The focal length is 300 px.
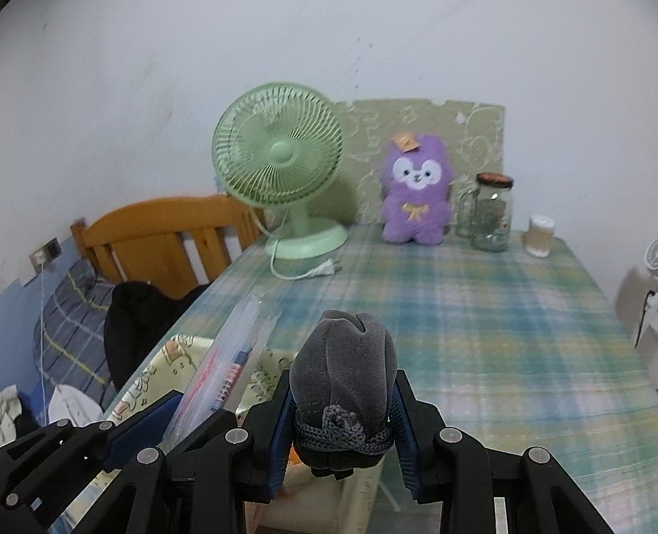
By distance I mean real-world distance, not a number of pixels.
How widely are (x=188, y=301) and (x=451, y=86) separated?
92.3 centimetres

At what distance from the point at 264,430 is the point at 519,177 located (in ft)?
2.205

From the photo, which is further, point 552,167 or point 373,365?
point 552,167

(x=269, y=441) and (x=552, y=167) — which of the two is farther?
(x=552, y=167)

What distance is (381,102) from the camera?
0.549 metres

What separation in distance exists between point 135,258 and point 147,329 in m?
0.346

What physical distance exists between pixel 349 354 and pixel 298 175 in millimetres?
426

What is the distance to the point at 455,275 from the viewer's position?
1.506ft

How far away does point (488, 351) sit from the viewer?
30.9 centimetres

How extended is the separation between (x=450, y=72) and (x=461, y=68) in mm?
25

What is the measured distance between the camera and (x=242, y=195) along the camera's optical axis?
1.572ft

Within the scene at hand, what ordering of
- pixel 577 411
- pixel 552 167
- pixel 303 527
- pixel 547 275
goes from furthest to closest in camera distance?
pixel 552 167
pixel 547 275
pixel 577 411
pixel 303 527

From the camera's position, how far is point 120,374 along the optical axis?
634 millimetres

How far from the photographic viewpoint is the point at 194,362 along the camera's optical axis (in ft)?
0.826

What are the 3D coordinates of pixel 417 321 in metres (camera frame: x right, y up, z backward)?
(0.116, -0.070, -0.374)

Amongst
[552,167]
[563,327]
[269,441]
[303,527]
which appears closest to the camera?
[269,441]

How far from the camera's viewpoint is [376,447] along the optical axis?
3.21 inches

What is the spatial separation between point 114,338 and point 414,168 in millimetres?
863

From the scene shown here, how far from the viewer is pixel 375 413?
8.4 centimetres

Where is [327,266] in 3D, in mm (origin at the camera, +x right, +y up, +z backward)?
(-3, 2, -498)

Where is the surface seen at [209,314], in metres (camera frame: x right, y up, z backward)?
(-0.192, -0.072, -0.451)

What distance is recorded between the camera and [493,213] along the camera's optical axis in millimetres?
483
